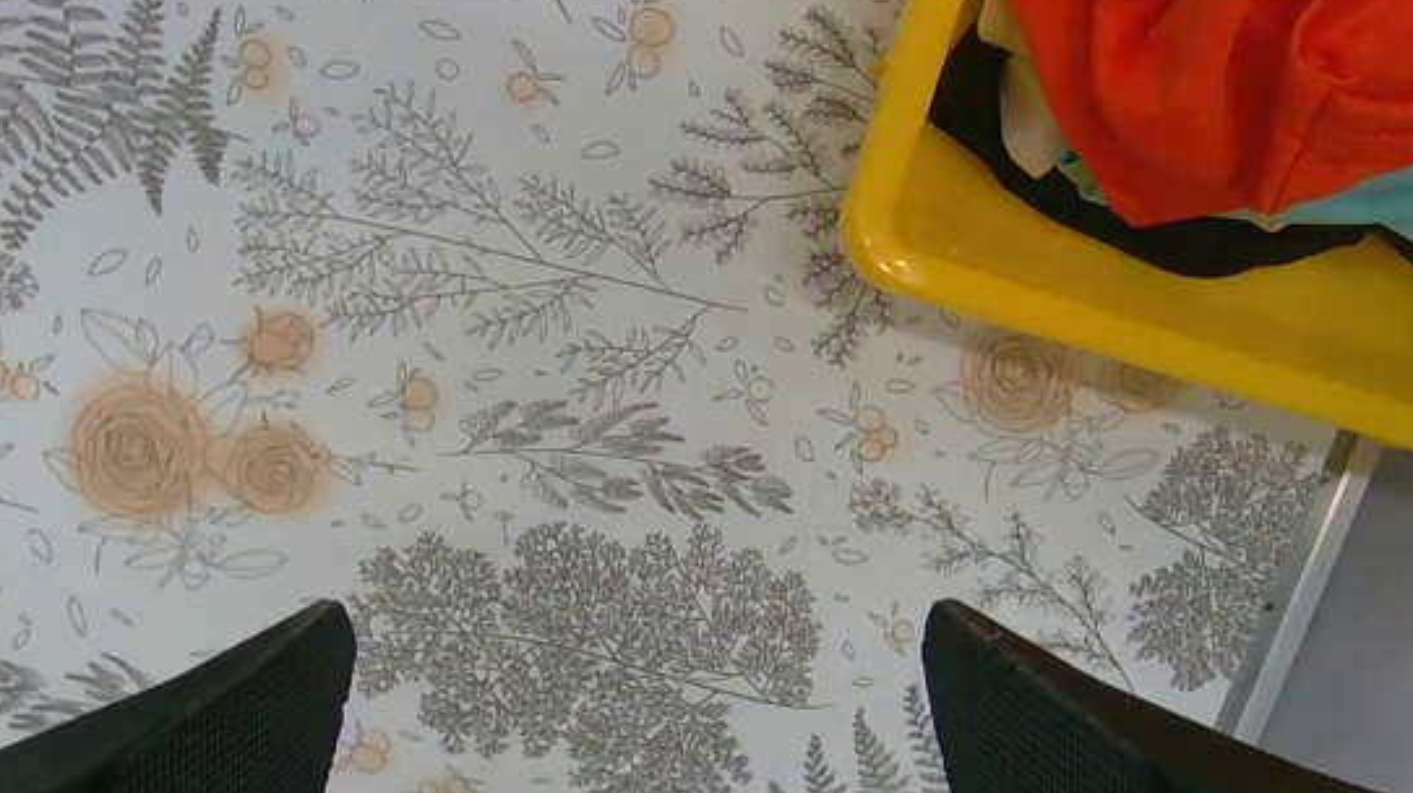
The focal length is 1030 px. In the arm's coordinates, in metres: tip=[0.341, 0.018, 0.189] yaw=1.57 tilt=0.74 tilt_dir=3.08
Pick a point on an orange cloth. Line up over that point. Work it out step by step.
Orange cloth: at (1250, 27)
Where the gripper would land: (609, 477)
Offset right in the image ≈ 0.135 m
Offset up in the image ≈ 0.109 m
Image right, in the arm's axes = (cos(yaw), sin(yaw)) = (cos(1.57), sin(1.57)) = (0.001, 1.000)
Image up, in the arm's axes = (-sin(yaw), cos(yaw)) = (-1.000, 0.001)
Move = offset right × image right + offset up × image up = 0.135 × (0.001, 1.000) + 0.109 × (-1.000, 0.001) = (-0.109, 0.135) m
Target = tip + move = (0.341, 0.018) + (-0.109, 0.135) = (0.232, 0.153) m
Length of the move = √((-0.109)² + 0.135²) = 0.174 m
Lined up already (within 0.02 m)? 0.174 ≥ 0.02, so no
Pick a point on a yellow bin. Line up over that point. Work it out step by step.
Yellow bin: at (1349, 337)
Where the gripper would land: (609, 477)
Offset right in the image ≈ 0.240 m
Offset up in the image ≈ 0.046 m
Image right, in the arm's axes = (cos(yaw), sin(yaw)) = (cos(1.57), sin(1.57)) = (0.001, 1.000)
Image up, in the arm's axes = (-sin(yaw), cos(yaw)) = (-1.000, 0.001)
Move = offset right × image right + offset up × image up = 0.240 × (0.001, 1.000) + 0.046 × (-1.000, 0.001) = (-0.046, 0.240) m
Target = tip + move = (0.341, 0.018) + (-0.046, 0.240) = (0.295, 0.258) m
Length of the move = √((-0.046)² + 0.240²) = 0.244 m
Lined up already (within 0.02 m)? 0.244 ≥ 0.02, so no
